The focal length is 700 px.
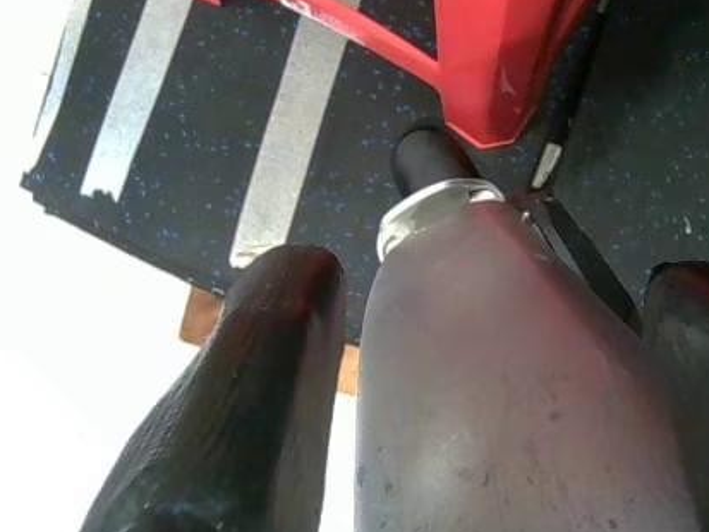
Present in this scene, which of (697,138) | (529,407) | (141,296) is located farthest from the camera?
(141,296)

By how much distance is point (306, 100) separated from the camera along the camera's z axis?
2.079 feet

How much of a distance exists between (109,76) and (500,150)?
0.371m

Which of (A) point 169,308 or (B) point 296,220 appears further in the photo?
(A) point 169,308

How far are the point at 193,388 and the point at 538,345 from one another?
74mm

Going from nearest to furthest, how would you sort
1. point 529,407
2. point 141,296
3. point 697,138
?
point 529,407 < point 697,138 < point 141,296

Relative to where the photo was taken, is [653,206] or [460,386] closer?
[460,386]

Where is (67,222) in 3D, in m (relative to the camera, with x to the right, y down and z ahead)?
(-0.282, -0.045, 0.720)

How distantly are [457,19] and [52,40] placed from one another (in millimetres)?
569

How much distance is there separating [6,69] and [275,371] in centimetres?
83.4

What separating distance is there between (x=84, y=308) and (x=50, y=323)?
0.041m

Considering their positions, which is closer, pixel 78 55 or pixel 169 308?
pixel 78 55

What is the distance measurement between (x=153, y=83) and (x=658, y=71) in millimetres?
464

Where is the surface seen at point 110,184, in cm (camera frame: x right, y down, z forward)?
(-22.7, -7.8, 67.7)

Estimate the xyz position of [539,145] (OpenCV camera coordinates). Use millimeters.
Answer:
(175, -114, 636)

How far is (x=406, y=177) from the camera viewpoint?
60.0 cm

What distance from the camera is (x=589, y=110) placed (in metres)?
0.615

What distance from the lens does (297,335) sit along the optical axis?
7.5 centimetres

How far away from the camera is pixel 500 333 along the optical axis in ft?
0.440

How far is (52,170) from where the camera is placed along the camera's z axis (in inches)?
26.98

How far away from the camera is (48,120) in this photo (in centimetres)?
69.0

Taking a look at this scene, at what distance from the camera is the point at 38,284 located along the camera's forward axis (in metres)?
0.797

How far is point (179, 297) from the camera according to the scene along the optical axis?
2.601ft
